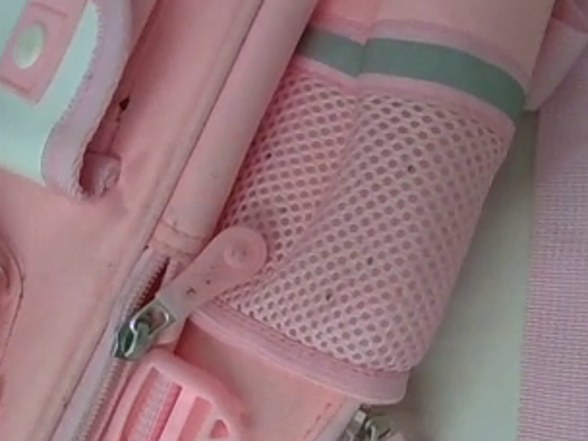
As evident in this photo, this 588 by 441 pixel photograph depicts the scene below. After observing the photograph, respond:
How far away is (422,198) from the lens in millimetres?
180

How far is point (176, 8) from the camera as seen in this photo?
0.696 feet

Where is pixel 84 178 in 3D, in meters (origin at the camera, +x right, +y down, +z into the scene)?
(-0.055, -0.011, 0.211)

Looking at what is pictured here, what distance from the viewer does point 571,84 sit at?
0.214 meters

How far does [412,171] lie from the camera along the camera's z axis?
7.16 inches

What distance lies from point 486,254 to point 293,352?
67 mm

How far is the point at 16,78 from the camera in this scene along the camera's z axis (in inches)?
8.32

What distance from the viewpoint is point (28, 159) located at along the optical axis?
210mm

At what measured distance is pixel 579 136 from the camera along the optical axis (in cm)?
21.1

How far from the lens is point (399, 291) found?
0.600ft

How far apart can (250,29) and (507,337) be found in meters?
0.110

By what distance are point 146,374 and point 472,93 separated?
111mm

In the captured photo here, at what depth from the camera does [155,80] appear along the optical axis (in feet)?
0.694

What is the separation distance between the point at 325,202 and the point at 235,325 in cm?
4.1

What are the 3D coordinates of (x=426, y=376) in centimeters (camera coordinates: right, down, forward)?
(4.0, 4.7, 22.4)

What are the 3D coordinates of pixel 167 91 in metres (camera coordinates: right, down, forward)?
(-0.032, -0.033, 0.209)

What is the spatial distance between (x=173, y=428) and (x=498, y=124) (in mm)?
114

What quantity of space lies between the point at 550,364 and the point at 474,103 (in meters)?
0.078
